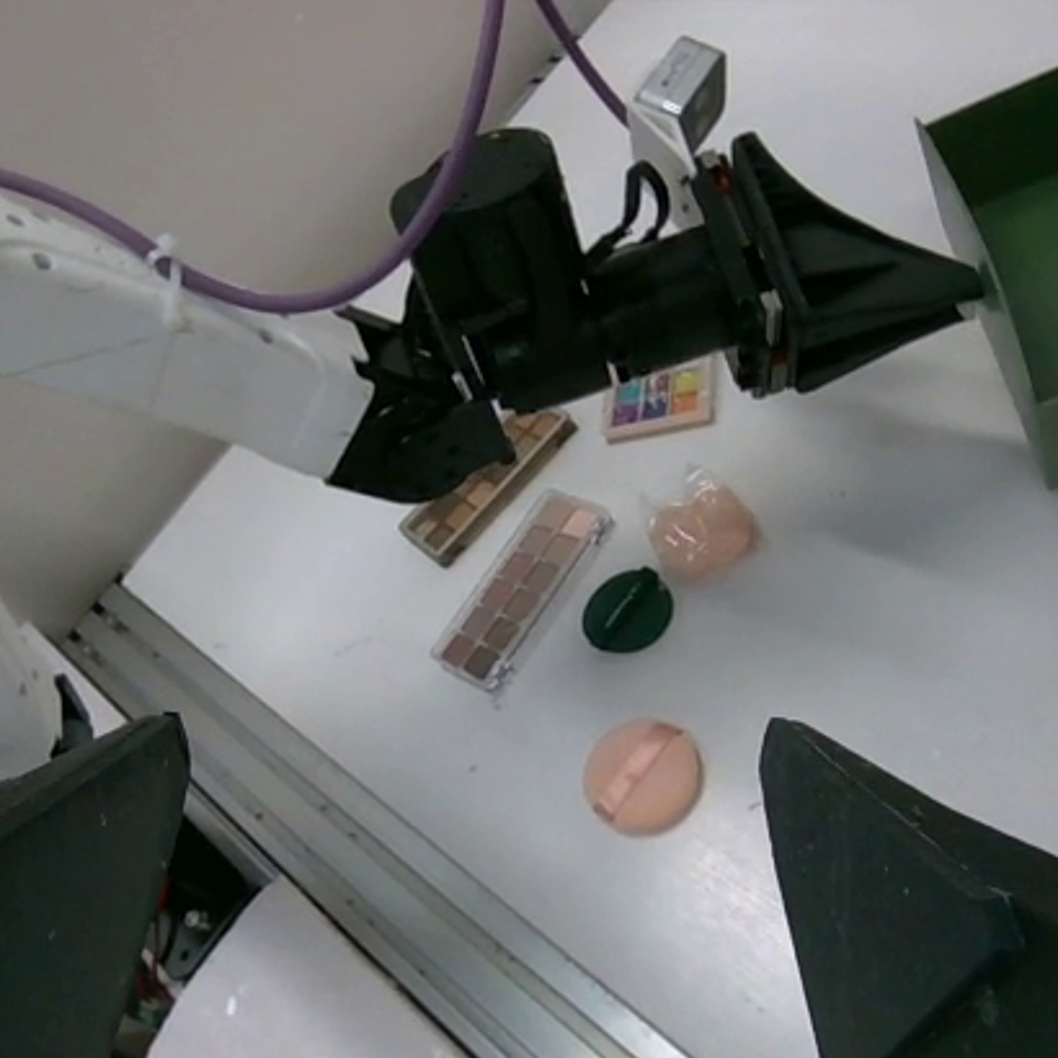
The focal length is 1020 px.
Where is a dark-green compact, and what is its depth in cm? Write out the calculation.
Pixel: (630, 610)
Endpoints: (583, 635), (669, 592)
Apparent span = √((669 − 583)² + (635 − 592)²) = 96 px
Real span ≈ 5.3 cm
Distance = focal length × real span / apparent span = 1020 × 5.3 / 96 = 56.3 cm
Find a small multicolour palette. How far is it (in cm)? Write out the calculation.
Pixel: (659, 401)
Endpoints: (607, 411), (714, 390)
Apparent span = √((714 − 607)² + (411 − 390)²) = 109 px
Real span ≈ 6.9 cm
Distance = focal length × real span / apparent span = 1020 × 6.9 / 109 = 64.6 cm
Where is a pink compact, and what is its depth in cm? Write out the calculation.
Pixel: (643, 775)
Endpoints: (601, 818), (687, 732)
Apparent span = √((687 − 601)² + (818 − 732)²) = 122 px
Real span ≈ 6.0 cm
Distance = focal length × real span / apparent span = 1020 × 6.0 / 122 = 50.2 cm
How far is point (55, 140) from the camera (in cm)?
72.8
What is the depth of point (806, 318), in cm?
40.9
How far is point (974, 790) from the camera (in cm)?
43.7
